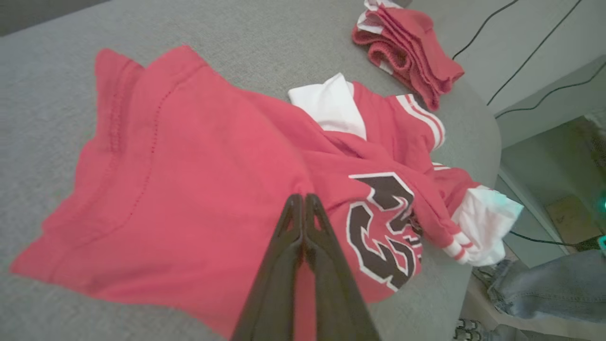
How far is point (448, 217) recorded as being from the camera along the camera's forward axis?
0.600ft

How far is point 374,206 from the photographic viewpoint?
5.68 inches

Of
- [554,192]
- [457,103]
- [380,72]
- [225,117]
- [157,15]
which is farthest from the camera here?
[554,192]

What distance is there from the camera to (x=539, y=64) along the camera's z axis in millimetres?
617

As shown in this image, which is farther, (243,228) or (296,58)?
(296,58)

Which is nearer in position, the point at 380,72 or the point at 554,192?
the point at 380,72

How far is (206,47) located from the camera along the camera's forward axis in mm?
213

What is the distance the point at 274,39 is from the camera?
0.25 m

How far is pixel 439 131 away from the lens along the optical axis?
0.22 meters

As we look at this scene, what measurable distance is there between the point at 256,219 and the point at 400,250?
0.10m

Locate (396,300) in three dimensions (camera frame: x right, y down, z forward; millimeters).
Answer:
(84, 108, 205)

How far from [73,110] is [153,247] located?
0.12 metres

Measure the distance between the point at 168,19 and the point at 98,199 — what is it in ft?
0.62

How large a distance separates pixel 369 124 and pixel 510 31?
794mm

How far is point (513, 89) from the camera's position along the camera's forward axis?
0.68 m

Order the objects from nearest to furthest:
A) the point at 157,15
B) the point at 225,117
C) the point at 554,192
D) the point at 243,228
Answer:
1. the point at 243,228
2. the point at 225,117
3. the point at 157,15
4. the point at 554,192

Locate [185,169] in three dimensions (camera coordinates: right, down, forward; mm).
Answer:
(-69, -7, 136)

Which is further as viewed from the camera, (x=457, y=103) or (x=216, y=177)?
(x=457, y=103)

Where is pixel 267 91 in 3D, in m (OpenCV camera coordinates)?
(-0.033, -0.084, 0.217)

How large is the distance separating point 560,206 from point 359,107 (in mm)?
998

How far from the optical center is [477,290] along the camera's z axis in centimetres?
69.8

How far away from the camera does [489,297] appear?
27.24 inches

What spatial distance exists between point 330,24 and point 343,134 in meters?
0.21
